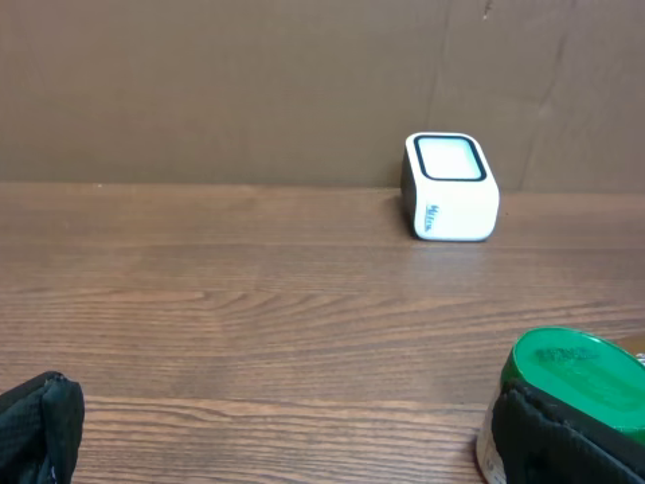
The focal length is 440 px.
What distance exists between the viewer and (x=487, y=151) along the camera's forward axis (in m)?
0.625

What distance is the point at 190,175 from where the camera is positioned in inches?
25.31

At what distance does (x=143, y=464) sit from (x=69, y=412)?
19.4 cm

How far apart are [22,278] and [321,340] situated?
30.0 centimetres

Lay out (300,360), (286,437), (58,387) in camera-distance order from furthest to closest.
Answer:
(300,360) → (286,437) → (58,387)

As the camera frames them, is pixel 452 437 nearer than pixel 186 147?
Yes

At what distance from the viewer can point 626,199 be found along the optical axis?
25.11 inches

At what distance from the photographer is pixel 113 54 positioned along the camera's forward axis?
55.7 centimetres

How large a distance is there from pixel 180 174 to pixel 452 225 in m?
0.393

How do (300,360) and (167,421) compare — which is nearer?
(167,421)

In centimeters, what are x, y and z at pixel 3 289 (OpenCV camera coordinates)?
(-30.2, 4.5, 38.4)

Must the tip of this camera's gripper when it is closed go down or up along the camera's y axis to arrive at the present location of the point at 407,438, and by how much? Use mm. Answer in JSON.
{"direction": "down", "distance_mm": 91}

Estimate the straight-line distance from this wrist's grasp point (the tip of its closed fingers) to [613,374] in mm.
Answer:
206

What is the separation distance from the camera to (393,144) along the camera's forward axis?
621 millimetres

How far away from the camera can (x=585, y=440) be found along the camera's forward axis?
2.87 inches

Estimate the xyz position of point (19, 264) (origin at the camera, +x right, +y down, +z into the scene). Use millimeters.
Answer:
(-312, 23, 420)

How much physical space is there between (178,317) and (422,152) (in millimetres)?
336

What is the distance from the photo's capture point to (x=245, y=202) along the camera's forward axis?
1.881ft

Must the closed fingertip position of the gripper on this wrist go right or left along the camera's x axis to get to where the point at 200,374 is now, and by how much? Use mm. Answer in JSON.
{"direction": "left", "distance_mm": 80}

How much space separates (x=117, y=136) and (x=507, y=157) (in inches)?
21.88

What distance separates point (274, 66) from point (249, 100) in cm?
5.6

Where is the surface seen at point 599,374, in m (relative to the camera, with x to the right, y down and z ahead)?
(0.137, 0.066, 0.228)

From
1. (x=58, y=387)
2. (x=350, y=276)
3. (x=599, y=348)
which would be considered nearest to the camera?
(x=58, y=387)

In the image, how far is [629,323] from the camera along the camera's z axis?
15.80 inches

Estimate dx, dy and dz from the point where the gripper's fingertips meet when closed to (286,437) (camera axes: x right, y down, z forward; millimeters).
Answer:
(-13, 91, 182)

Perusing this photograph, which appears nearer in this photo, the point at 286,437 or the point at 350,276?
the point at 286,437

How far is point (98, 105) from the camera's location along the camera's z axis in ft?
1.935
